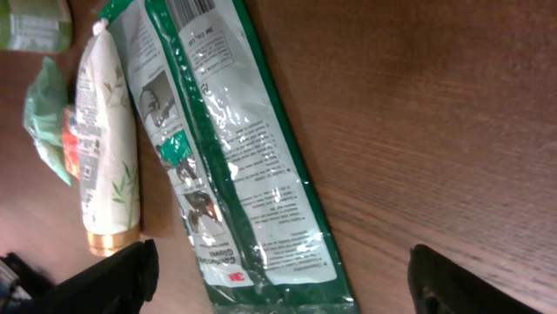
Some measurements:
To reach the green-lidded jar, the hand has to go left.
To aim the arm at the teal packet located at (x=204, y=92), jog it 5.2 centimetres to the left and 2.9 centimetres up.
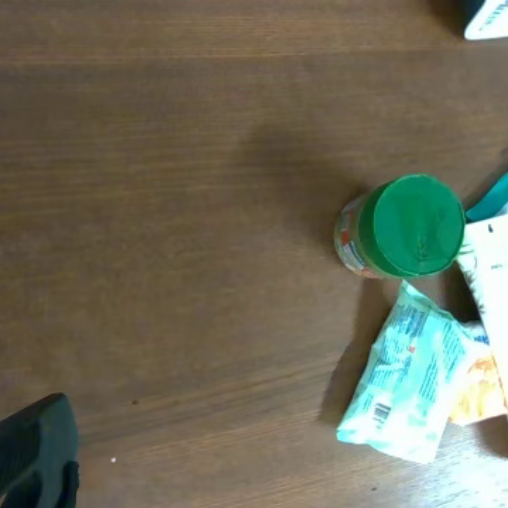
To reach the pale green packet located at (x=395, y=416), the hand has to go right.
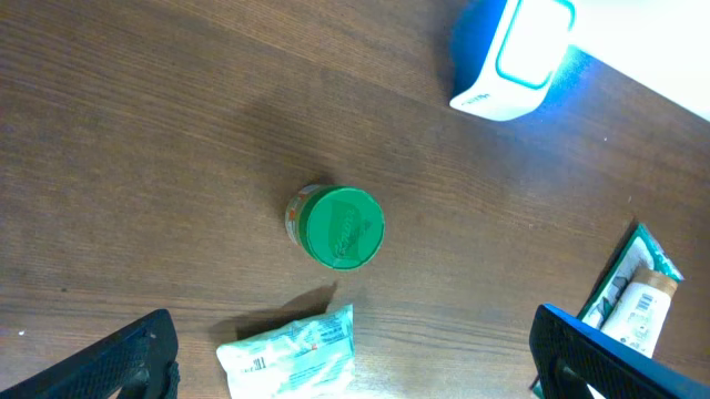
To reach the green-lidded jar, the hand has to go left.
